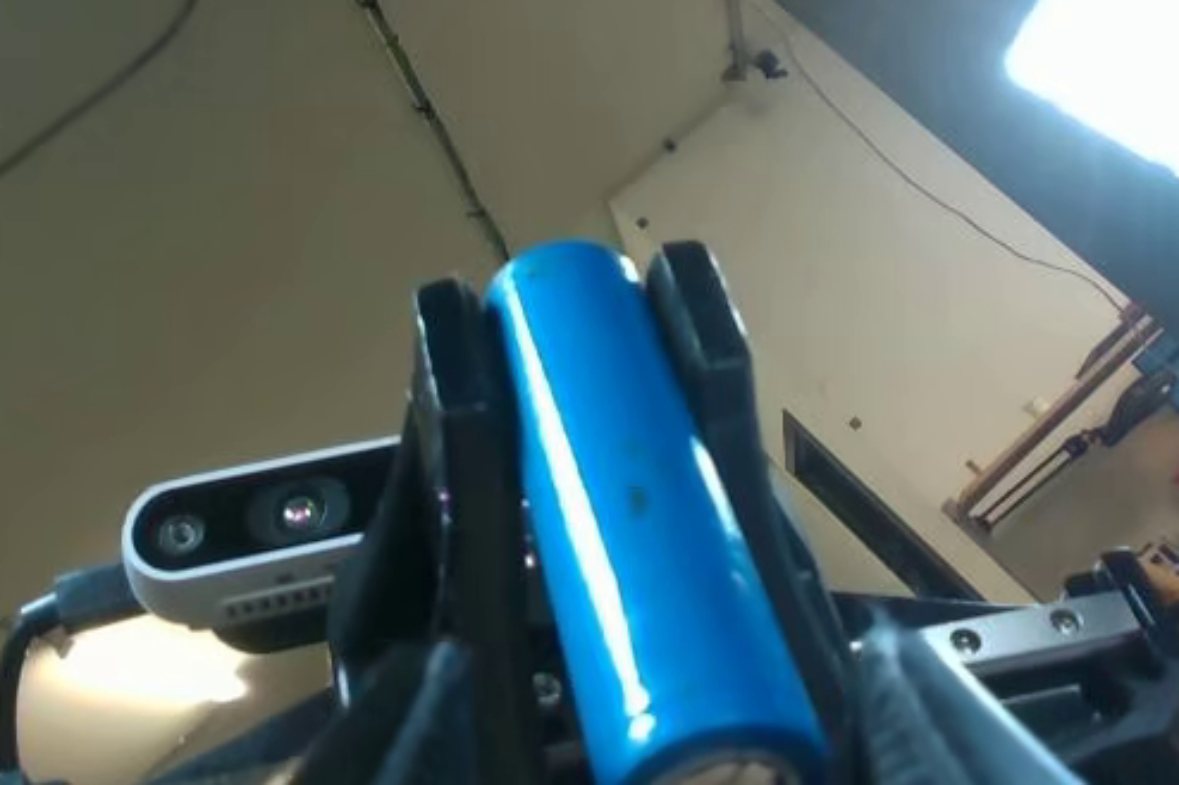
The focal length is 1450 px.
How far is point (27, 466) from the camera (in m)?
2.951
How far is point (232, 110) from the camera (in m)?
2.764
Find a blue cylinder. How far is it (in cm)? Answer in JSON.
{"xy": [705, 740], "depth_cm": 11.1}
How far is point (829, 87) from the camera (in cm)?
352.0
